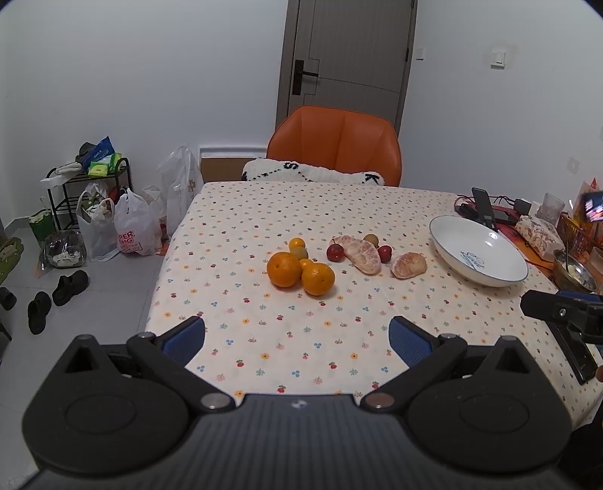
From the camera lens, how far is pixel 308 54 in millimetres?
1429

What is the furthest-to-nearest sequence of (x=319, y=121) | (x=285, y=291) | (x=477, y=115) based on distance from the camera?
(x=477, y=115) > (x=319, y=121) > (x=285, y=291)

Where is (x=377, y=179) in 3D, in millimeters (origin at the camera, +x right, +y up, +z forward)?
(260, 239, 877)

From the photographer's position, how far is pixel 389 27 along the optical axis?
1.366m

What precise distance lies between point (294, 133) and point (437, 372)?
0.986 metres

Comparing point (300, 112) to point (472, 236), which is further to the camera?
point (300, 112)

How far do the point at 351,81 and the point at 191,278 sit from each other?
1.760 meters

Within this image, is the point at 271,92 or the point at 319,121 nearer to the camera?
the point at 319,121

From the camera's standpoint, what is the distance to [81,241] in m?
1.360

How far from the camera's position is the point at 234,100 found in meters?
1.541

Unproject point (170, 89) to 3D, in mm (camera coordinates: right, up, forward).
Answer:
(-799, 1016, 1405)

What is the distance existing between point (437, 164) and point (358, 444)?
1.714m

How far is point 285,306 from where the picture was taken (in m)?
0.318

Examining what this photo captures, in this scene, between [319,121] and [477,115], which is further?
[477,115]

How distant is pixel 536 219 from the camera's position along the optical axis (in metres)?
0.533

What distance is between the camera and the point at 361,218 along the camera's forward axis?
1.738 feet

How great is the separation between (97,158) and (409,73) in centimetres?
217.3

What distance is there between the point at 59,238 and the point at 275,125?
62.53 inches

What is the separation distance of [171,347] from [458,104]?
1.660 m

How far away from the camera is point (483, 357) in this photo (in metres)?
0.078

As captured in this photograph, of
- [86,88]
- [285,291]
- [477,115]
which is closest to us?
[285,291]

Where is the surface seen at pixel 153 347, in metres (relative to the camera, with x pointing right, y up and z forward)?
(-0.049, -0.032, 0.082)

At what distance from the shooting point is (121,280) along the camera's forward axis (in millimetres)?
1317
